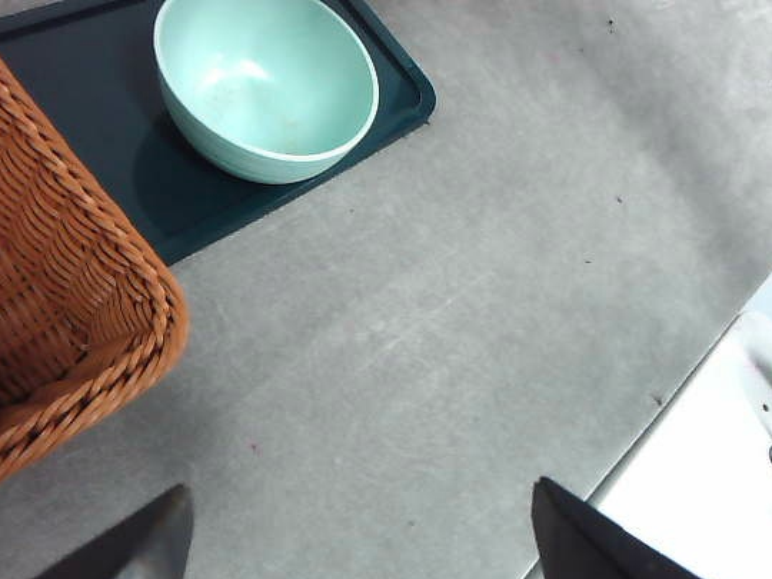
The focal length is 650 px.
> left or right: which way does the teal bowl at <270, 86> go to reach the wicker basket at <83, 310>?
left
> down or up in the image to bring the gripper closer to the teal bowl at <270, 86>?
up
> If someone slid the wicker basket at <83, 310> over to the teal bowl at <270, 86>, would it travel up or down in the frame?
up
> Suppose the gripper extends 38 centimetres forward. Do the fingertips end up short of the point level with the wicker basket at <83, 310>? Yes or no?
No
